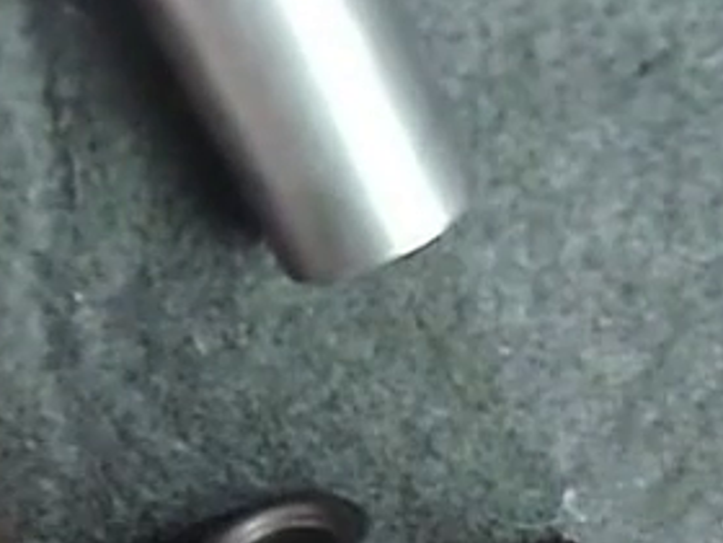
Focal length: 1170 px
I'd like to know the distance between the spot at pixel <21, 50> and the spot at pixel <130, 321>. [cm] Roughly 2.9 cm
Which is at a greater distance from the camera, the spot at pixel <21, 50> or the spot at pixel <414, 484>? The spot at pixel <414, 484>
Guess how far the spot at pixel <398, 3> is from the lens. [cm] Roughly 11.0 cm
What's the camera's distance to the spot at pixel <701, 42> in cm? Roughly 12.5 cm
